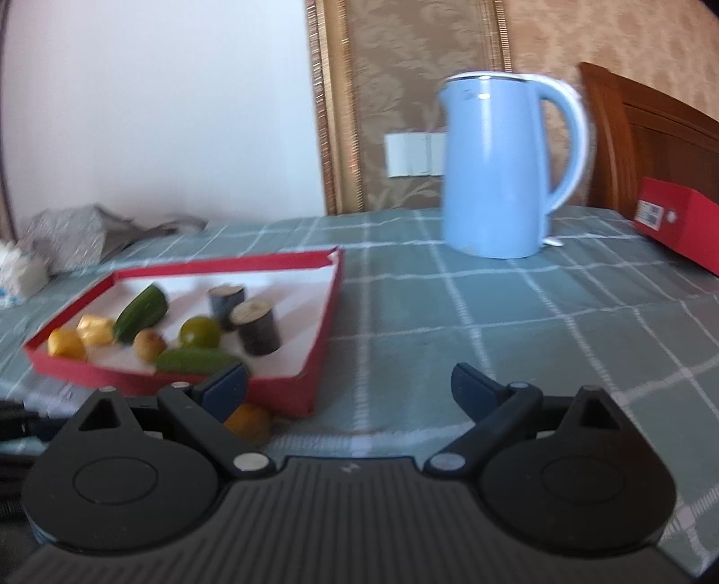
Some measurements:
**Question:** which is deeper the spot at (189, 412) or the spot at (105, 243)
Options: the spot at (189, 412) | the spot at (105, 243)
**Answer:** the spot at (105, 243)

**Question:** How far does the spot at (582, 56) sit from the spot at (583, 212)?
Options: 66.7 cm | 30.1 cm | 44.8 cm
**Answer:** 44.8 cm

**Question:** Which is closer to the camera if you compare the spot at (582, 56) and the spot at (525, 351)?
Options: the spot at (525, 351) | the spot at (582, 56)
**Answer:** the spot at (525, 351)

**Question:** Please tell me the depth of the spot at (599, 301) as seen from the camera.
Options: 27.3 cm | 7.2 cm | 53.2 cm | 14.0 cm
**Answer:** 27.3 cm

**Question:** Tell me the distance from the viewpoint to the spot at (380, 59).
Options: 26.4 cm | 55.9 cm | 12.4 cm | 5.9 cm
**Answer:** 55.9 cm

